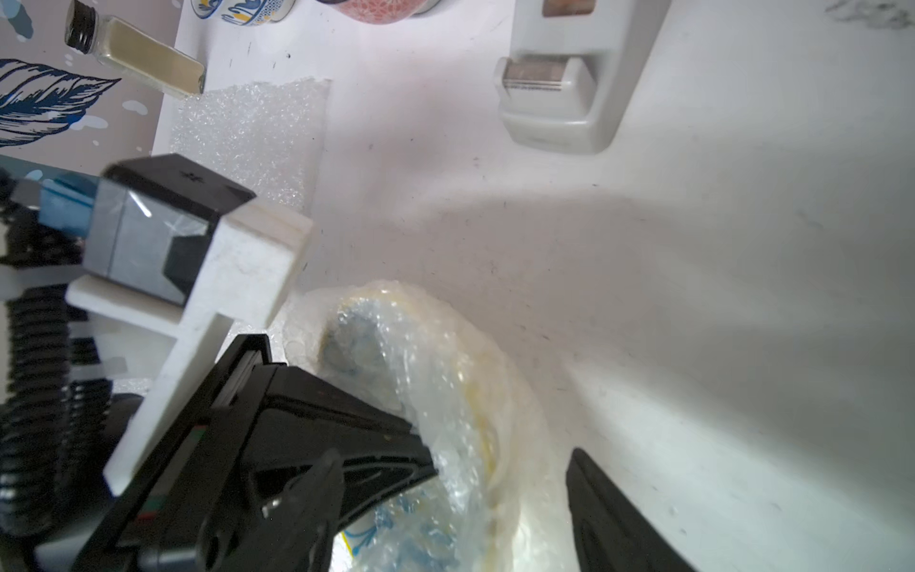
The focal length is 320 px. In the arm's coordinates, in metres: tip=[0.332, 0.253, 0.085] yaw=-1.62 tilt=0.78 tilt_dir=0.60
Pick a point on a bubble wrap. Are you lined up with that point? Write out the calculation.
Bubble wrap: at (249, 129)
Spot straight below the gripper: (532, 413)
Gap right in the picture ≈ -0.283 m
Gap up in the picture ≈ 0.221 m
Picture right, in the arm's axes = (cos(yaw), sin(yaw)) = (cos(-1.62), sin(-1.62)) = (-0.049, -0.999)
Picture up, in the arm's axes = (-sin(yaw), cos(yaw)) = (0.999, -0.049)
Move = gap right * picture right + gap up * picture up = -0.283 * (-0.049, -0.999) + 0.221 * (0.999, -0.049) = (0.235, 0.272) m
Goal = tip + move = (0.332, 0.253) + (0.235, 0.272) = (0.567, 0.525) m
Length of the move = sqrt(0.235^2 + 0.272^2) = 0.359 m
Lined up (within 0.02 m)? 0.359 >= 0.02, so no
